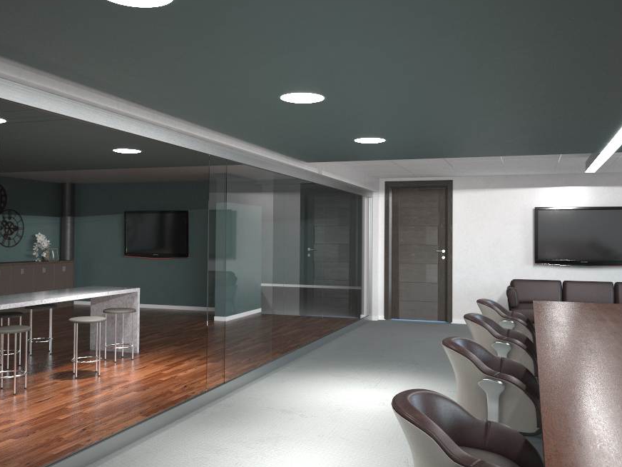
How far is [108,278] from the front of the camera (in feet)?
37.6

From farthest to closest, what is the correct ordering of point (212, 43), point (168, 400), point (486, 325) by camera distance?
point (168, 400) → point (486, 325) → point (212, 43)

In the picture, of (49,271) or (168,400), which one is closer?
(168,400)

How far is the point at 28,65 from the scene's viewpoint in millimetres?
2936

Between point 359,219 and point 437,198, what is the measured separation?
1368mm

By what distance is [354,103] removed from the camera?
12.0ft

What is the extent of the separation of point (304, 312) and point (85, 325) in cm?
370

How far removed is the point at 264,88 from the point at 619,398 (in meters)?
2.18

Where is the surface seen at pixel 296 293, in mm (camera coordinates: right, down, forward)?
(-153, 629, 6616)

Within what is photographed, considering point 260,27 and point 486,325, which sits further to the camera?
point 486,325

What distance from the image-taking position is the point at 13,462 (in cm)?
352

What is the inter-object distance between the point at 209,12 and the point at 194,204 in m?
8.88

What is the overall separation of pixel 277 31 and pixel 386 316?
779cm

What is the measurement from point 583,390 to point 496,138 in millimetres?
2939

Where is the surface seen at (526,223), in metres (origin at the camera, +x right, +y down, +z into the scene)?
(3.12, -0.15, 9.14)

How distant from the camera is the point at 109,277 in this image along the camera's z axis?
37.6ft

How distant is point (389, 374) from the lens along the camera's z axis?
5.86 meters

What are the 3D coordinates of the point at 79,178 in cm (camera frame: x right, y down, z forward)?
(-387, -93, 1057)

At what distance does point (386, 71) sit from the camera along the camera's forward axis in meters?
2.95

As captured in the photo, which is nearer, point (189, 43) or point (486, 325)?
point (189, 43)

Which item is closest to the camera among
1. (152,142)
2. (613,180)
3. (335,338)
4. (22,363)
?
(152,142)

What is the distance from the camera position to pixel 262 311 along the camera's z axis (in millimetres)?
5784

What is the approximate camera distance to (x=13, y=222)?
10545 millimetres
